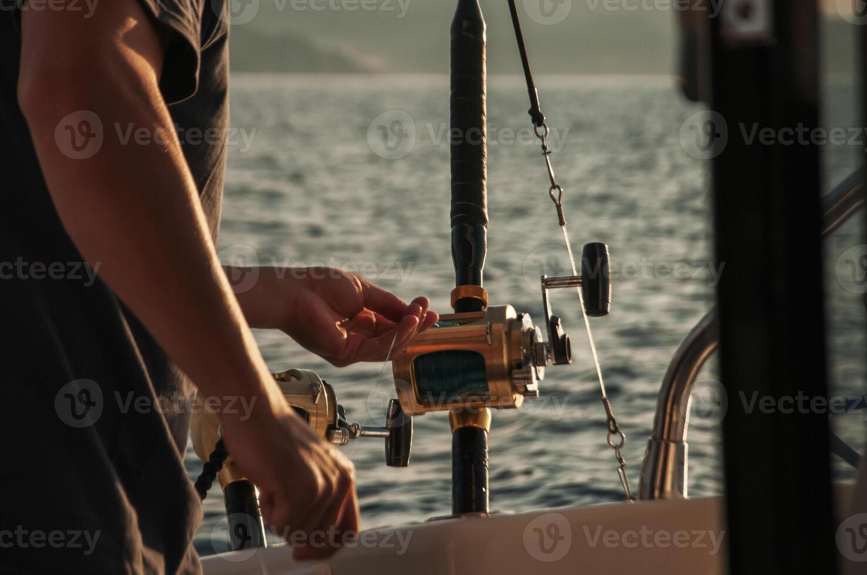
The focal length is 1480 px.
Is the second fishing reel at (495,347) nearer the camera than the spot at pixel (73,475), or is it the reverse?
the spot at pixel (73,475)
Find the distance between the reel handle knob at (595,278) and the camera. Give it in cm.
121.4 centimetres
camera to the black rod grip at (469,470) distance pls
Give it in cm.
123.3 centimetres
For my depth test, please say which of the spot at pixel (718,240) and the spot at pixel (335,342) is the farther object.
the spot at pixel (335,342)
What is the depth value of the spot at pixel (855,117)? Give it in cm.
71.1 centimetres
